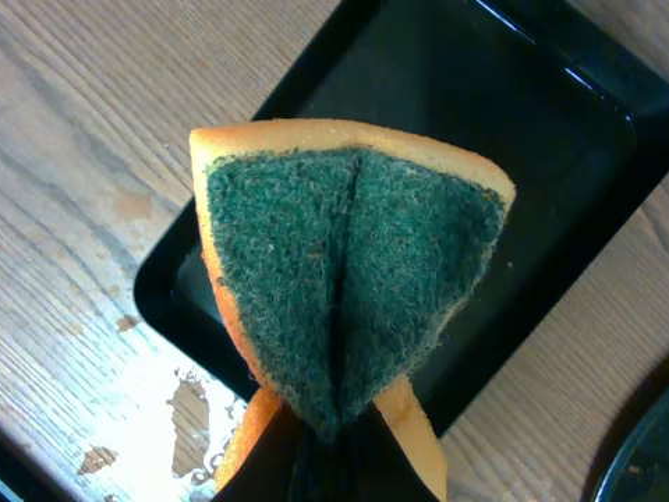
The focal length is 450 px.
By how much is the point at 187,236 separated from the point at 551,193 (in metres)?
0.216

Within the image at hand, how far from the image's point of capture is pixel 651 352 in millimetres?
276

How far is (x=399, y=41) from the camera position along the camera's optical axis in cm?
26.8

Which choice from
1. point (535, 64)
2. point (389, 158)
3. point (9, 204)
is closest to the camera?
point (389, 158)

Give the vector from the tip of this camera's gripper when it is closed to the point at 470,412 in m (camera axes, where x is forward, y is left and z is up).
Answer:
(0.188, -0.087, -0.067)

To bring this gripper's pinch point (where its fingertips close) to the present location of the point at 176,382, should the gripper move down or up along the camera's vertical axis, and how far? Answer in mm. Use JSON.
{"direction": "down", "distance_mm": 51}

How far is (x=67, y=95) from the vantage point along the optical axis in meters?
0.281

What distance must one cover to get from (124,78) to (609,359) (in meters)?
0.346

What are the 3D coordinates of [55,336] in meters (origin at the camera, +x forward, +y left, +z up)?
(0.291, 0.183, -0.056)

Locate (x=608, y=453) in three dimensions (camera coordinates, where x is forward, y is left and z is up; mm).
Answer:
(281, -170, -126)

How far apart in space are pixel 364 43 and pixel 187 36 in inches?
4.28

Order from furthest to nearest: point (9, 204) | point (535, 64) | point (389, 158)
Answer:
1. point (9, 204)
2. point (535, 64)
3. point (389, 158)

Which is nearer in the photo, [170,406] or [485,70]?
[485,70]

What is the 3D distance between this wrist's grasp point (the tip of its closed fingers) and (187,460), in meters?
0.241

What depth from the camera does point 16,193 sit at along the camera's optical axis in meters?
0.286

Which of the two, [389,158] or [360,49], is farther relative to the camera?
[360,49]

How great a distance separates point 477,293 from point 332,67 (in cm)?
16.1

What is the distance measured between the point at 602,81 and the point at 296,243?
0.259m

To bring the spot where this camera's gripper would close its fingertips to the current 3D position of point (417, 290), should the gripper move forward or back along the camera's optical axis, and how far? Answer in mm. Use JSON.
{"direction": "back", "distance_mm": 20}

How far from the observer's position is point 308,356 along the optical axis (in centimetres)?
7.3

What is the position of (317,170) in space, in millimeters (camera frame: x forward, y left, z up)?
(74, 3, 13)

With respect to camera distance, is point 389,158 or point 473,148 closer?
point 389,158

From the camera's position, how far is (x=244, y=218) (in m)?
0.072

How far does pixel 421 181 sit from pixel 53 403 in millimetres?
317

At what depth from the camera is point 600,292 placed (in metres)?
0.275

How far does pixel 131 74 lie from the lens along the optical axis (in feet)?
0.914

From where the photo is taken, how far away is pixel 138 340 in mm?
289
